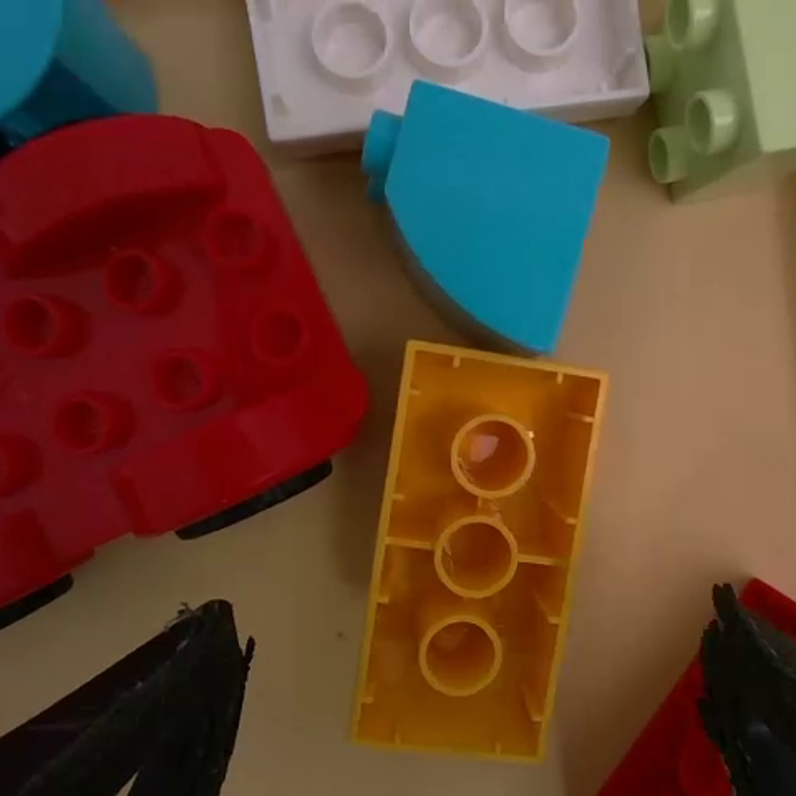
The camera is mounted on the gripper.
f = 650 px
Operator: An arrow drawn on the photo from the pale green brick at pixel (783,85) to the orange-yellow brick at pixel (476,556) points which way horizontally, left or right?
Robot: left
Operator: For a vector drawn from the pale green brick at pixel (783,85) to the white brick at pixel (451,50) in image coordinates, does its horizontal component point right or left?
Robot: left
Operator: If the image were flipped so that left becomes right, which side of the blue curved brick at pixel (501,206) would the red brick at pixel (667,730) be on, right or left?
Robot: left
Operator: Plotting raw top-origin pixel (x, y) centers on a standard y-up chart, which point sits nearer the chart's top, the red brick at pixel (667,730) or the pale green brick at pixel (783,85)?
Robot: the red brick
Operator: If the photo were a map with north at the top, would the red brick at pixel (667,730) be north of the pale green brick at pixel (783,85)?
Robot: no
Operator: From the camera's view, the space between the blue curved brick at pixel (501,206) and the red brick at pixel (667,730) lies on which side of the red brick at pixel (667,730), left or right?
Robot: left
